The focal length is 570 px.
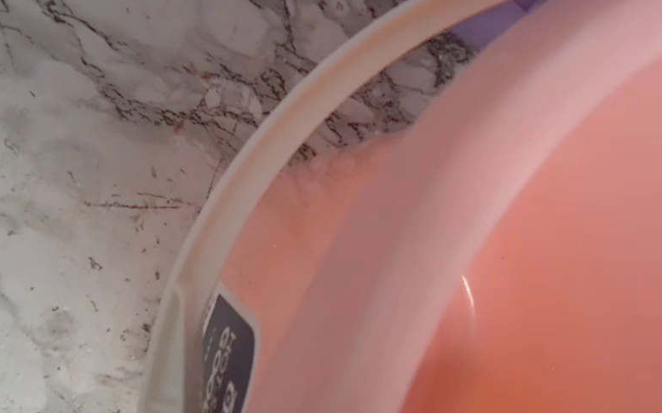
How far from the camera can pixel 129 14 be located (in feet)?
0.754

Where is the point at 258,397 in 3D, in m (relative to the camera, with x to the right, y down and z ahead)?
(-0.010, 0.024, 0.076)

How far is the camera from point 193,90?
9.53 inches

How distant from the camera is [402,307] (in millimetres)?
67

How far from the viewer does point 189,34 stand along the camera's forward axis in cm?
24.1

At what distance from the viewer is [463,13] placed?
0.125 m

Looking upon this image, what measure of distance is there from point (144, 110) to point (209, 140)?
30mm

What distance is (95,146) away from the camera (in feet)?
0.737

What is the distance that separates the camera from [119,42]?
0.228 metres

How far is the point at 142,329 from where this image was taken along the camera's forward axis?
0.768ft

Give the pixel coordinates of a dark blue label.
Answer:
(227,387)

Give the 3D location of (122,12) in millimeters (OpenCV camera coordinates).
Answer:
(-87, -75, 228)

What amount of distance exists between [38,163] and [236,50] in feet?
0.311
